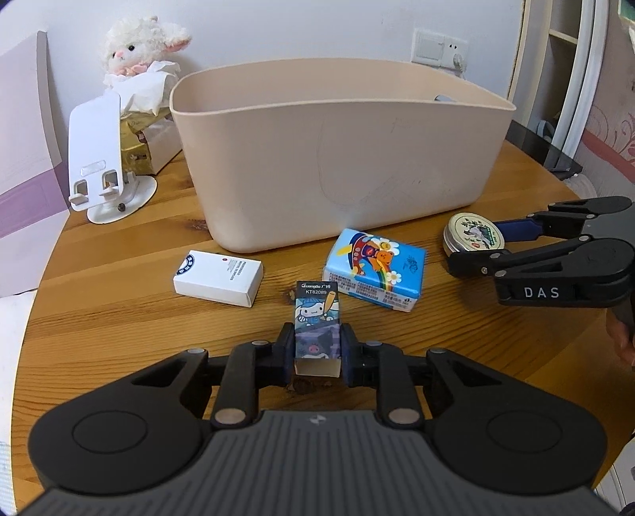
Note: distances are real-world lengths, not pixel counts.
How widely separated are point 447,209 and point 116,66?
0.51 meters

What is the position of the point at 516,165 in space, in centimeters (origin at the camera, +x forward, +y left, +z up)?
(38.3, -32.0, 15.0)

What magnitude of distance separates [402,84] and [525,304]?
0.33 m

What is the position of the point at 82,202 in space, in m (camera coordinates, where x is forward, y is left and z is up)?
(0.220, 0.232, 0.055)

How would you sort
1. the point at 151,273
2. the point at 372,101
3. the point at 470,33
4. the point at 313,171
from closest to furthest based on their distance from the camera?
the point at 372,101 → the point at 313,171 → the point at 151,273 → the point at 470,33

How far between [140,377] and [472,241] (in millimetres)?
226

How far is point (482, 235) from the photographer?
21.3cm

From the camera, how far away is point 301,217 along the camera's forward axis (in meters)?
0.20

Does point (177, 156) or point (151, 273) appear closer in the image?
point (151, 273)

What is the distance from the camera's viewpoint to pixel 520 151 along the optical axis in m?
0.44

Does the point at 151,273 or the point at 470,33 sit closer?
the point at 151,273

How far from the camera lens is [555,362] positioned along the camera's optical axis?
15.8 centimetres

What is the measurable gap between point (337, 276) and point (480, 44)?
80.6 centimetres

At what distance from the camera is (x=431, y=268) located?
0.22 meters

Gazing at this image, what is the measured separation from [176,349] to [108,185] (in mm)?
181

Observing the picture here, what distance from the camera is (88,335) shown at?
16.7 centimetres

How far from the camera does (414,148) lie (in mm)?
184

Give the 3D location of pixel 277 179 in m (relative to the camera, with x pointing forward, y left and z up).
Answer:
(0.173, 0.025, 0.047)

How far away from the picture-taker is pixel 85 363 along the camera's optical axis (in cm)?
15.2

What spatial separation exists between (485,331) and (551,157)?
64.8cm

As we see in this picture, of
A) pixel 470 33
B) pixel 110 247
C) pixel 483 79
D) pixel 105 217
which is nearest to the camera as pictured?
pixel 110 247

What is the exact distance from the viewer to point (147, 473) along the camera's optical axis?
0.120ft

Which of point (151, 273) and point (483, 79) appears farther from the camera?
point (483, 79)
